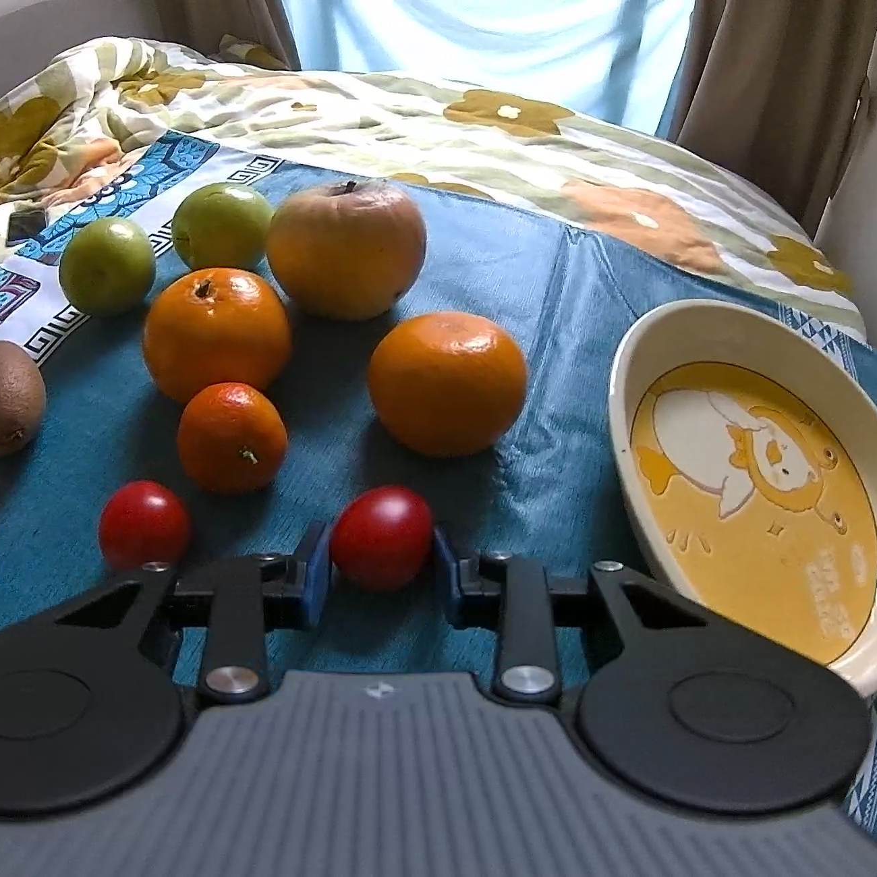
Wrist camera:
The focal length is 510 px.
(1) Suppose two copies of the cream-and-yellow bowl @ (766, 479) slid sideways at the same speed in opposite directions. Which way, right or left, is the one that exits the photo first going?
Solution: right
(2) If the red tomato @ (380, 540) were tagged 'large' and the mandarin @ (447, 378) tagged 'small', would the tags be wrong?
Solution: yes
